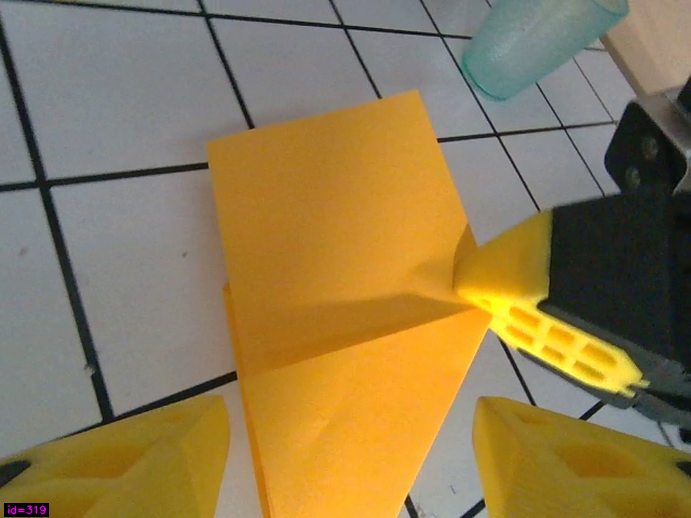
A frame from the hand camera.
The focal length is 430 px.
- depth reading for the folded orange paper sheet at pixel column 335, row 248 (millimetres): 163
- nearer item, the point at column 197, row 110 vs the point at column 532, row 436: point at column 532, row 436
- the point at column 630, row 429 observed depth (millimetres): 271
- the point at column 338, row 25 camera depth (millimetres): 299
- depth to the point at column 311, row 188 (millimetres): 173
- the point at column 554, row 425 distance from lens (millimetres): 76
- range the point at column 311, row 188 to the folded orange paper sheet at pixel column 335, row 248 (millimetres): 28
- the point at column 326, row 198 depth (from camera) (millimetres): 171
